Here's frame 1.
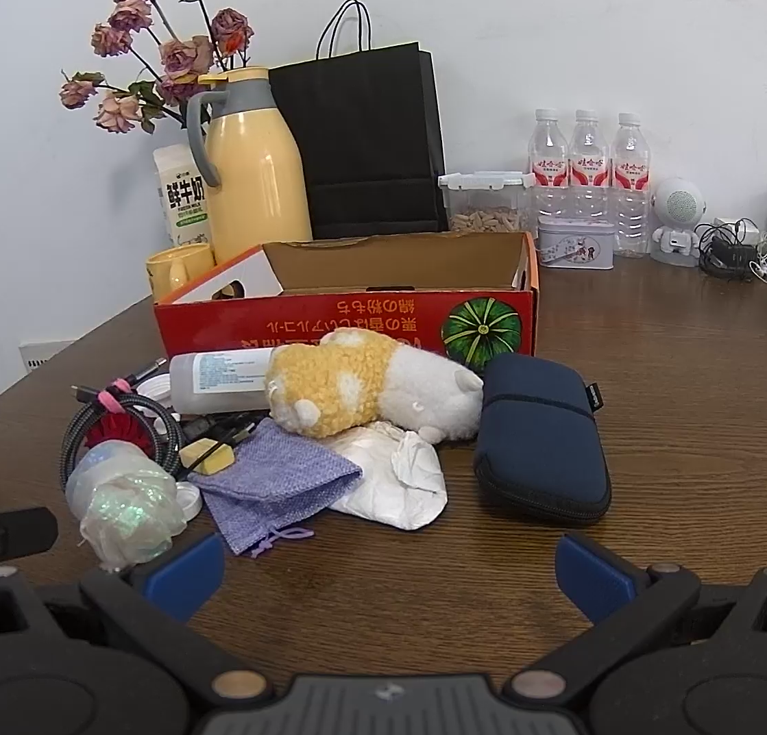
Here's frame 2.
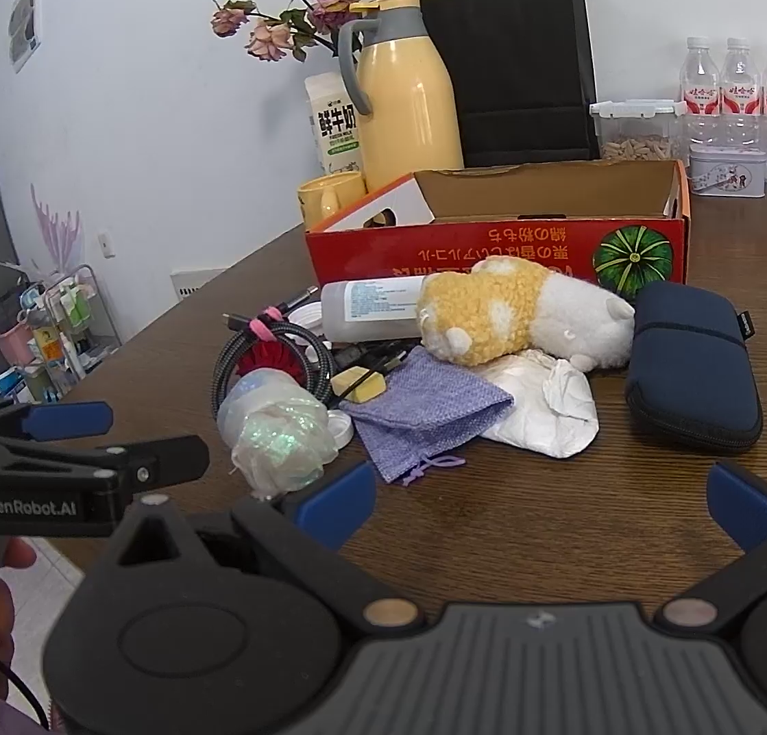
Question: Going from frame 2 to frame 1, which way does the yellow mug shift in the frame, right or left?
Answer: left

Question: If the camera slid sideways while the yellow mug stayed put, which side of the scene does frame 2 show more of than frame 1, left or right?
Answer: left

